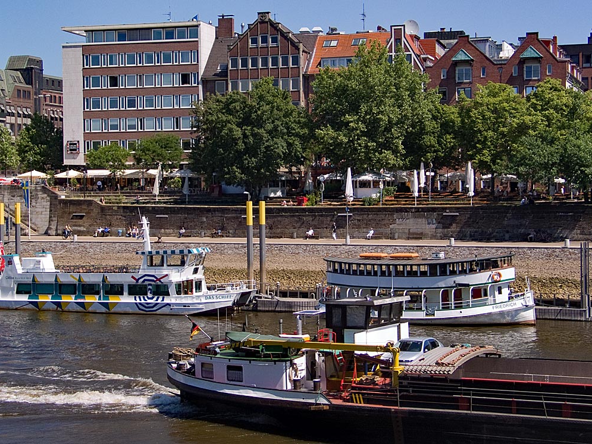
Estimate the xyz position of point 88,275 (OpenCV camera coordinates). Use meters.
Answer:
(-12.07, 3.10, 53.78)

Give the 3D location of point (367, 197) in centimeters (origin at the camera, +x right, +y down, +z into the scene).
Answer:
(571, -191, 7342)

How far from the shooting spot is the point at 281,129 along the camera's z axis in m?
79.6

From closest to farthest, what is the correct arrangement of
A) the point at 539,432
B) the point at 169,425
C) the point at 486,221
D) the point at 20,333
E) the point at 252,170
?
the point at 539,432, the point at 169,425, the point at 20,333, the point at 486,221, the point at 252,170

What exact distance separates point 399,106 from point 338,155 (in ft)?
22.3

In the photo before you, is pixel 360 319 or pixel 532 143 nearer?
pixel 360 319

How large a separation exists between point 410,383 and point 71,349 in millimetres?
19562

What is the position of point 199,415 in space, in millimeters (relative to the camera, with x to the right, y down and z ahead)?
(-3272, 6534, 31162)

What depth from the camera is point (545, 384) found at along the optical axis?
2631 cm

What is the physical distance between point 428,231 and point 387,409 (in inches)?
1640

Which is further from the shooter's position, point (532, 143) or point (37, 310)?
point (532, 143)

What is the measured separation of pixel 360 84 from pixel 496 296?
112 feet

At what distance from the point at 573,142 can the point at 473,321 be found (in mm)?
24314

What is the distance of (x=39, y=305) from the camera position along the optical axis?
5454 centimetres

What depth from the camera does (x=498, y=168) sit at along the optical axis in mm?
71816

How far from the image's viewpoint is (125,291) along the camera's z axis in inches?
2084

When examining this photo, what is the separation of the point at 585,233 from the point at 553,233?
83.3 inches

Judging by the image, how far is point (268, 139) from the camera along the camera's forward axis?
256 ft

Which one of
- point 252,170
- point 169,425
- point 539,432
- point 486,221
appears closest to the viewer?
point 539,432

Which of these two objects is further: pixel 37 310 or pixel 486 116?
pixel 486 116

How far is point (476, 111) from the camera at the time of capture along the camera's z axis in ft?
249

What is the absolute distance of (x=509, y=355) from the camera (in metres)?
38.1

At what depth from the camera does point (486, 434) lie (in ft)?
85.1
